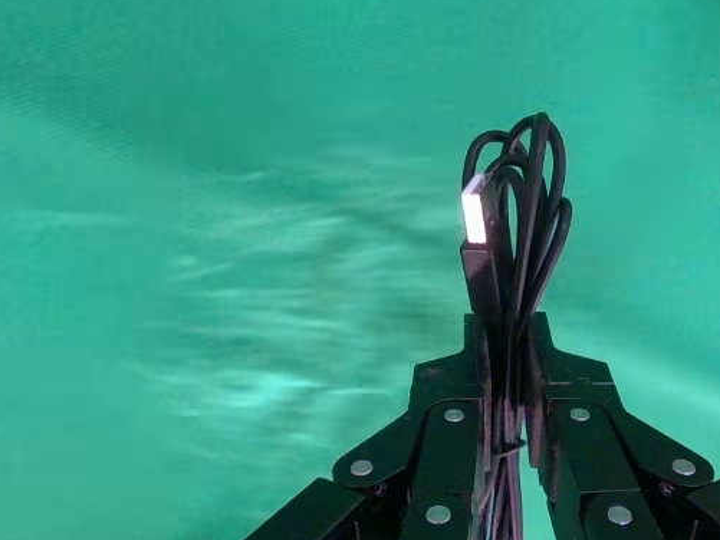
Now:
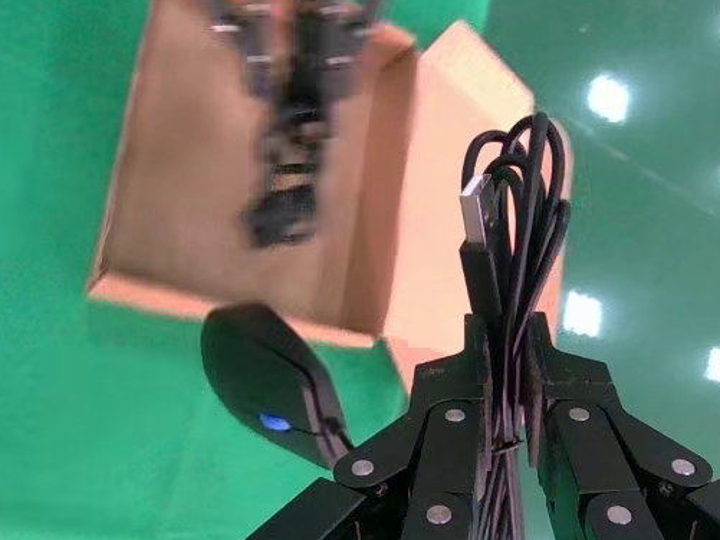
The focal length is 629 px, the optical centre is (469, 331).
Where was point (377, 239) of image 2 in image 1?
out of view
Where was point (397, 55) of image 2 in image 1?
out of view
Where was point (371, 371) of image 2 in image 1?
out of view
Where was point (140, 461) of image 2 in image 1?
out of view
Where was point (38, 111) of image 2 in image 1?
out of view
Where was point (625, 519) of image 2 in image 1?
on the gripper
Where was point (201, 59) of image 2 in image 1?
out of view
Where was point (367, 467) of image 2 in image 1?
on the gripper
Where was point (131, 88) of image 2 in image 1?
out of view
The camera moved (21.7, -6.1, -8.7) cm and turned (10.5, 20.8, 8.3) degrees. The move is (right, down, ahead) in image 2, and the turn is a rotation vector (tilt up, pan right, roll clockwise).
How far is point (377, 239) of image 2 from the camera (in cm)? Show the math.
Match in image 1: out of view, so can't triangulate
Depth by eye ≈ 46.2 cm
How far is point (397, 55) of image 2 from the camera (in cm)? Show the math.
Match in image 1: out of view, so can't triangulate
Depth by eye ≈ 47.7 cm
